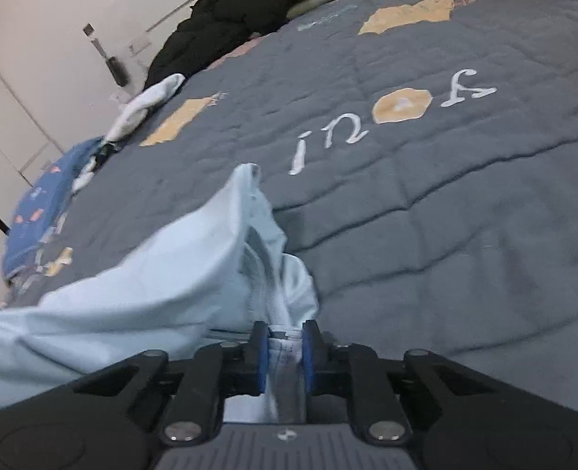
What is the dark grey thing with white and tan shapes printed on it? A quilted bed cover
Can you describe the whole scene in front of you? I see a dark grey quilted cover with white and tan printed shapes, spread out like bedding. A pale blue-white cloth is bunched up between my gripper's black fingers. Farther back there are a black item, a white cloth and a blue patterned cloth, with a pale wall beyond.
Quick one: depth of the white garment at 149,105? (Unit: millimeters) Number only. 829
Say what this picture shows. It shows my black gripper at a pale, crumpled cloth on a dark grey printed bed cover, with other fabric items in the background.
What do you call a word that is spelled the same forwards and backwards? It is called a palindrome.
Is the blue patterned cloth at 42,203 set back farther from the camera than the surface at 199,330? yes
